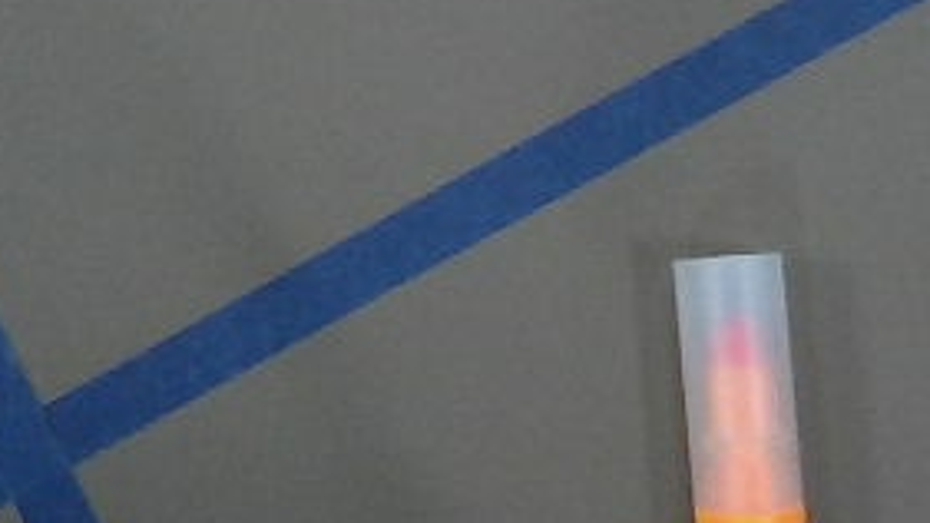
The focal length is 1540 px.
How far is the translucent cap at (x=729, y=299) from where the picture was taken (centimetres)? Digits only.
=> 21.8
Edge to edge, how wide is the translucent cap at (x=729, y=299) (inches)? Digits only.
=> 0.6
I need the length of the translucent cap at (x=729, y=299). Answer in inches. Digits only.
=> 1.4
